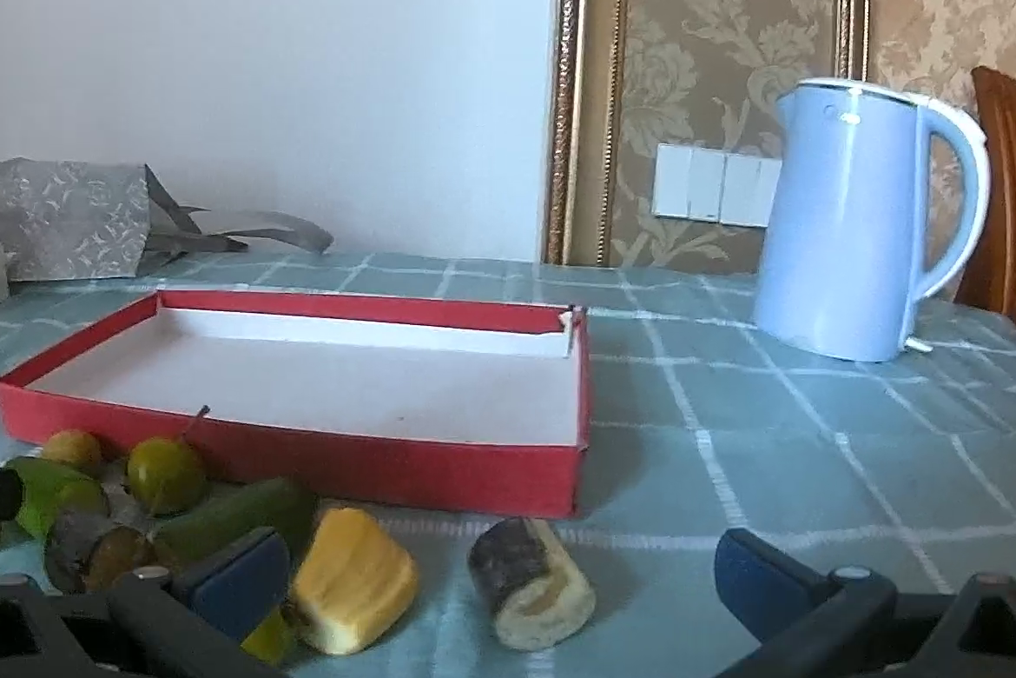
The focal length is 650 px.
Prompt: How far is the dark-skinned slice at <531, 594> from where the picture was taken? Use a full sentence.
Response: The dark-skinned slice at <531, 594> appears at a camera distance of 19.1 centimeters.

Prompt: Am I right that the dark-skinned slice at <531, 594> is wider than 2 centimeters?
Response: yes

